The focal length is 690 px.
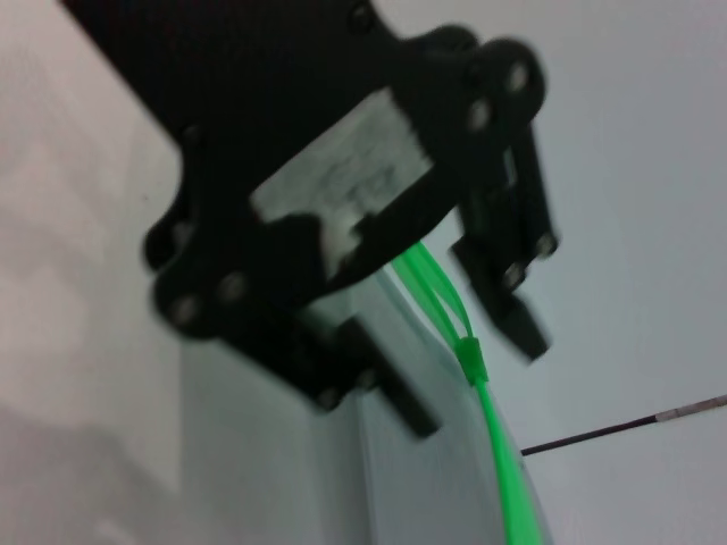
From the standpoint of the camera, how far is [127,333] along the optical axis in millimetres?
293

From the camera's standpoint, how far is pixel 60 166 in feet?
0.982

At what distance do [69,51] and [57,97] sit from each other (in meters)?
0.029

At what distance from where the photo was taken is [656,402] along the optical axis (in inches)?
14.79

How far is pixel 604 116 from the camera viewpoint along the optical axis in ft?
1.414

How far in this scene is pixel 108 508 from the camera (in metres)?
0.260

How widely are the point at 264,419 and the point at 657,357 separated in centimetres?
21.6

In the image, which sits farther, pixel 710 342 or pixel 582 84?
pixel 582 84

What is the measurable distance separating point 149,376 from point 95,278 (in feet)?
0.154

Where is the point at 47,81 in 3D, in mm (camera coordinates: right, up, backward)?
(-145, 86, -310)

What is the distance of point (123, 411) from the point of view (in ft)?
0.913

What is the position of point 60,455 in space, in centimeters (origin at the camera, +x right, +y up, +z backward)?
(-11.4, -6.7, -25.4)

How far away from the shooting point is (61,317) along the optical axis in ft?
0.902

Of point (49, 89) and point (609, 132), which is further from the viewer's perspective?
point (609, 132)

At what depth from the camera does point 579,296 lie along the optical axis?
42.0 cm

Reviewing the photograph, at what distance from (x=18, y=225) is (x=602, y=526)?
1.086 ft

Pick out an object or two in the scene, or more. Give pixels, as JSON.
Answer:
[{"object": "slider", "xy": [473, 360]}, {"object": "zipper", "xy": [501, 454]}]

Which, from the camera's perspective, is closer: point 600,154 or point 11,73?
point 11,73
